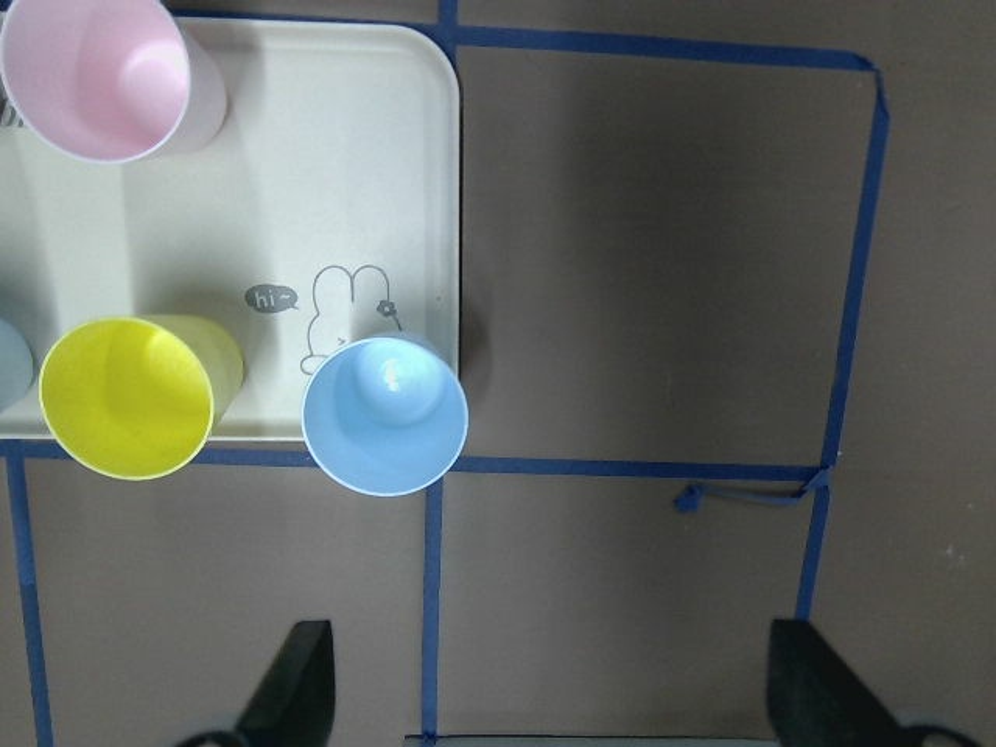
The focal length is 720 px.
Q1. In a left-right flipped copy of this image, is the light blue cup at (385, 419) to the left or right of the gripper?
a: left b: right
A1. b

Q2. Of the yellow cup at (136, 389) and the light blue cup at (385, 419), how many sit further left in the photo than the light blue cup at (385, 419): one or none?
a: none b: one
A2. b

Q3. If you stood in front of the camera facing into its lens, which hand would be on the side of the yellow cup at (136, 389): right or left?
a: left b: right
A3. b

